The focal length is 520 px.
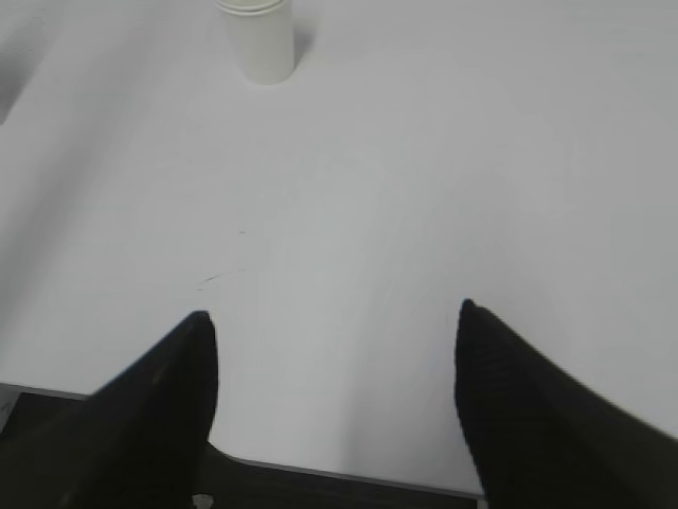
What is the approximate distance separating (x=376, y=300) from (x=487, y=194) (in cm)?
13.5

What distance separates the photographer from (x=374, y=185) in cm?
44.7

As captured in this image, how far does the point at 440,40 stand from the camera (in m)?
0.55

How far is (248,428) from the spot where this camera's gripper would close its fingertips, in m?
0.25

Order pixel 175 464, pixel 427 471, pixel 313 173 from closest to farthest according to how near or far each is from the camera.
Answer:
1. pixel 175 464
2. pixel 427 471
3. pixel 313 173

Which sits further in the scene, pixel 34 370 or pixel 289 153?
pixel 289 153

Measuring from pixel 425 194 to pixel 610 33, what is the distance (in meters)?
0.28

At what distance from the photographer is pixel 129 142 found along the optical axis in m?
0.49

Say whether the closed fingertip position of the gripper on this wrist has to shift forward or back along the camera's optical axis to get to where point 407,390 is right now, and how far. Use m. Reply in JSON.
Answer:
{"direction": "forward", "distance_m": 0.227}

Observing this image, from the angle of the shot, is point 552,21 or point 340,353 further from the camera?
point 552,21

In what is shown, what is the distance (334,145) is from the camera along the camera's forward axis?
475 millimetres

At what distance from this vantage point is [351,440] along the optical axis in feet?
1.09

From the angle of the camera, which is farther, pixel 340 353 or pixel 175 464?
pixel 340 353

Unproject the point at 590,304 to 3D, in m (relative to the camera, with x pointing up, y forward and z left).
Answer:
(-0.050, 0.374, -0.178)

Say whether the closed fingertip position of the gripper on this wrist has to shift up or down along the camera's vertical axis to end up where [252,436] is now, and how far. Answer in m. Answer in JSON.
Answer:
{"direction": "down", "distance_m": 0.105}

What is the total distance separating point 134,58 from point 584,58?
46.4 centimetres

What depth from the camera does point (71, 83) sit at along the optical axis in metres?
0.54

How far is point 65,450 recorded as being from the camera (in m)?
0.07

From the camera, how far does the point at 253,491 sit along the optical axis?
0.34 meters

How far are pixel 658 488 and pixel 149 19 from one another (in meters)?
0.66

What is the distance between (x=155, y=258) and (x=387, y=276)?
0.612ft

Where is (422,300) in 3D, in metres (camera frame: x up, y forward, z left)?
(-0.048, 0.384, -0.060)

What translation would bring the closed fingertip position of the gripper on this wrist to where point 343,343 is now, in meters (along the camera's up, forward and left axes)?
(-0.051, 0.249, -0.003)

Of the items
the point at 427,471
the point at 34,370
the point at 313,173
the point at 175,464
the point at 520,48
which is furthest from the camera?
the point at 520,48

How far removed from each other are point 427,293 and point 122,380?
31.7 cm

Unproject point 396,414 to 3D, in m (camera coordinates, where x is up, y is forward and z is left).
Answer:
(-0.117, 0.341, -0.036)

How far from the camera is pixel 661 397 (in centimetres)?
33.5
